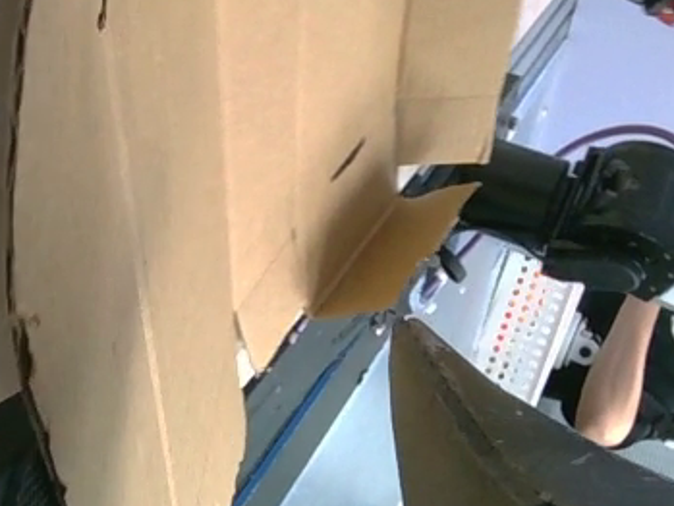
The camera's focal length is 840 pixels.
Estimate how far the point at x=354, y=99 lies from the point at x=599, y=76 in the physical scene. No need to be exact. Tell me briefly.
Close to 552mm.
Which is the far one, the point at x=599, y=76 or the point at x=308, y=12? Tell me briefly.
It's the point at x=599, y=76.
Let me know the depth of the point at x=228, y=155. No need to be exact. Tell me briefly.
Roughly 250mm.
